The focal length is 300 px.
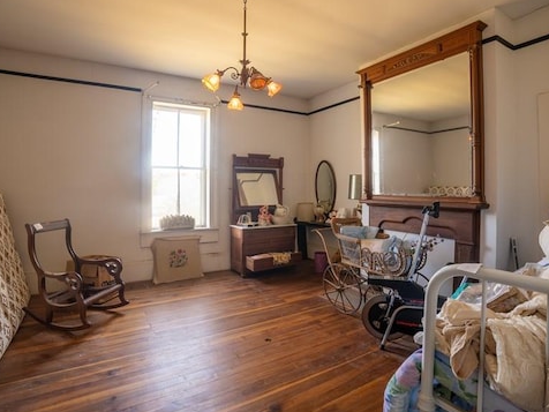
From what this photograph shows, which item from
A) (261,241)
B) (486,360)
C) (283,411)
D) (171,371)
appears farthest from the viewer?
(261,241)

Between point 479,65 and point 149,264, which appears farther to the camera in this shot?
point 149,264

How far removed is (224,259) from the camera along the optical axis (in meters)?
4.66

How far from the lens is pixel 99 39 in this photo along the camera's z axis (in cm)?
310

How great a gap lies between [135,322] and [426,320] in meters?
2.64

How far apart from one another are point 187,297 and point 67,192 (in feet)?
6.37

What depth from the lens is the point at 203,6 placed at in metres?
2.56

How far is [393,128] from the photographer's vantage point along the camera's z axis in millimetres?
3666

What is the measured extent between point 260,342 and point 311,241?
2824 millimetres

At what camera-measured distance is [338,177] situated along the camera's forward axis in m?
4.75

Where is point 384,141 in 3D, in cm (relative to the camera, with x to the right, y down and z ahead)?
(134, -80, 373)

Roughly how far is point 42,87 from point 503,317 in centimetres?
461

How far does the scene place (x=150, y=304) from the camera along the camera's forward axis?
3327 millimetres

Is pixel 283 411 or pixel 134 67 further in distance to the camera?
pixel 134 67

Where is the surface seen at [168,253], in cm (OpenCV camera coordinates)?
(-144, 64, 412)

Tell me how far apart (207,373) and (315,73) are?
3.73m

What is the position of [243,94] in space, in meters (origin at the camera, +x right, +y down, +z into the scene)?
(-0.48, -1.75, 4.67)

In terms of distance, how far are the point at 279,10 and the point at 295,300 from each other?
2933 millimetres

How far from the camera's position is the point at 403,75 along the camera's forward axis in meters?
3.42

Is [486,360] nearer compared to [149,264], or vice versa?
[486,360]

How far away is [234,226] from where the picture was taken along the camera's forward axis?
4513 millimetres

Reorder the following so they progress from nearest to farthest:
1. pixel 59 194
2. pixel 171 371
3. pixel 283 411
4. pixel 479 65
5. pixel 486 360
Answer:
pixel 486 360 < pixel 283 411 < pixel 171 371 < pixel 479 65 < pixel 59 194

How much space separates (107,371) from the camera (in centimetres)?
212
